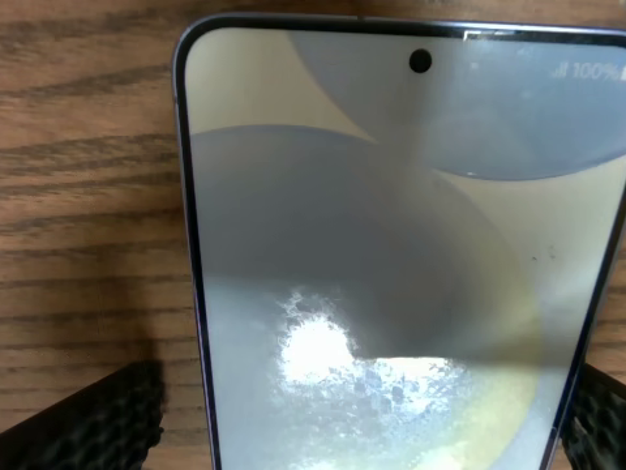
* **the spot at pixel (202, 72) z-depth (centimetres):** 6.5
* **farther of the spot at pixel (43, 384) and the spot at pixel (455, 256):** spot at pixel (43, 384)
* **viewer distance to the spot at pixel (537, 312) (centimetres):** 7.5
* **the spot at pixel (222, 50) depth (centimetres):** 6.4
